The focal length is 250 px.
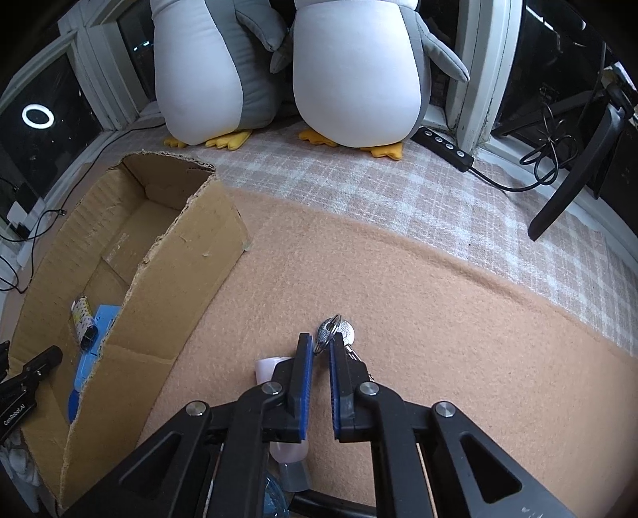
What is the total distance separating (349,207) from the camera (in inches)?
7.10

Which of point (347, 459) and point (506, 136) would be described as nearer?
point (347, 459)

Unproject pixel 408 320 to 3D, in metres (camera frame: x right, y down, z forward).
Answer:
(0.051, 0.025, 0.136)

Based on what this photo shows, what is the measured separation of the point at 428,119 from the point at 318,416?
0.300m

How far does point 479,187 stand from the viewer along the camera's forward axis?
0.184 metres

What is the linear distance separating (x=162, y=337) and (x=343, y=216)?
0.465ft

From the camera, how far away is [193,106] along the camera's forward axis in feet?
0.611

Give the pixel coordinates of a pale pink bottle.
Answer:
(267,369)

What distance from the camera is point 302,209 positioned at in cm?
17.9

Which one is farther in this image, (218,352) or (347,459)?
(218,352)

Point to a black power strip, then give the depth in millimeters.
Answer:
[443, 150], 199 millimeters

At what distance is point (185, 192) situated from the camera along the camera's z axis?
0.158 meters

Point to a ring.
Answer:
(334,330)

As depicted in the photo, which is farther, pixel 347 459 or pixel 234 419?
pixel 347 459

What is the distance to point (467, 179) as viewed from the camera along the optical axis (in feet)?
0.624

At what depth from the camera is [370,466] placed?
0.100 metres

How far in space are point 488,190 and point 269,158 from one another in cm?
21.4

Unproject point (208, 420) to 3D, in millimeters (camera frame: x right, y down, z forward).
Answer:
(-35, 45, 62)

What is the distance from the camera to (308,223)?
0.173 metres

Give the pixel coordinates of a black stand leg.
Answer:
(574, 171)

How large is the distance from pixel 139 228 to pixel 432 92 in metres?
0.353

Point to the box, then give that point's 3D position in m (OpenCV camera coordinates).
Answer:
[188,255], at (-0.066, -0.011, 0.111)
